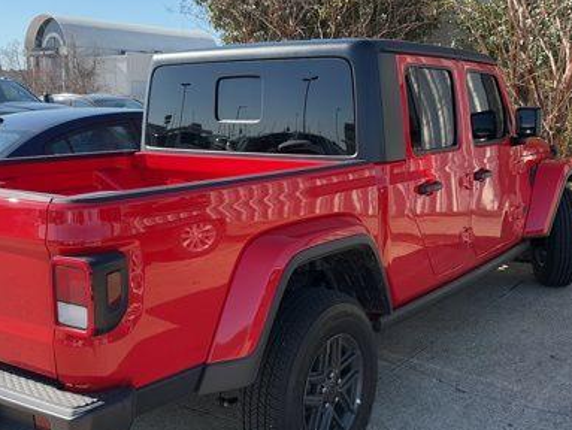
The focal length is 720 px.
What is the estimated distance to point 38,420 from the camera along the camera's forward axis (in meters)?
2.31

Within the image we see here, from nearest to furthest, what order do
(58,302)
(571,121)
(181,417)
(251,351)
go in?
(58,302) < (251,351) < (181,417) < (571,121)

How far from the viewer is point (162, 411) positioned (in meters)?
3.93

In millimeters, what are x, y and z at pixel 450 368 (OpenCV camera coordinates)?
(1004, 938, 4452)

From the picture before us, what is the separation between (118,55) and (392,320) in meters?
38.5

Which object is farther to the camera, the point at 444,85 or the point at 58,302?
the point at 444,85

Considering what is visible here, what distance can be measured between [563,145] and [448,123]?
6.70 meters

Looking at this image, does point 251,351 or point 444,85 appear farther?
point 444,85

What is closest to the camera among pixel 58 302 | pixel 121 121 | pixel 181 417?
pixel 58 302

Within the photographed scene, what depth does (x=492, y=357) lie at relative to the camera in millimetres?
4620

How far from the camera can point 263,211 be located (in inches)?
111

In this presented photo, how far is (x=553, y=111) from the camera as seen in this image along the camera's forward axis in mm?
9695

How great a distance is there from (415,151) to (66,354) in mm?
2239

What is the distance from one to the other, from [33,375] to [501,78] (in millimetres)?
3890

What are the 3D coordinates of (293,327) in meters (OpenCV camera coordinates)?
(0.03, 0.46, 2.95)

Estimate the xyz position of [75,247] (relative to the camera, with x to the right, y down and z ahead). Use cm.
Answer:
(-65, 10, 221)

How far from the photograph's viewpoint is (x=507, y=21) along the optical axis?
1099 cm

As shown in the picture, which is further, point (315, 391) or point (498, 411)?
point (498, 411)

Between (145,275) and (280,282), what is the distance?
25.3 inches

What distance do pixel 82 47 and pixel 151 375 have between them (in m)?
43.3

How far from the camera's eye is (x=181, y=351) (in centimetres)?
256

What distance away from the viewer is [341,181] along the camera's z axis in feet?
10.7

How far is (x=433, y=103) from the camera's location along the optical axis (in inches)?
163
